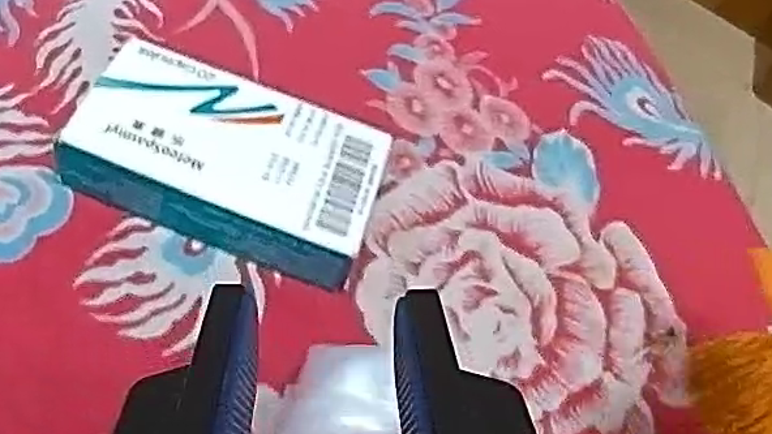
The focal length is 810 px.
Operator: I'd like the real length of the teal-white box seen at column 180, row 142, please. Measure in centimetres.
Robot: 8.9 centimeters, roughly.
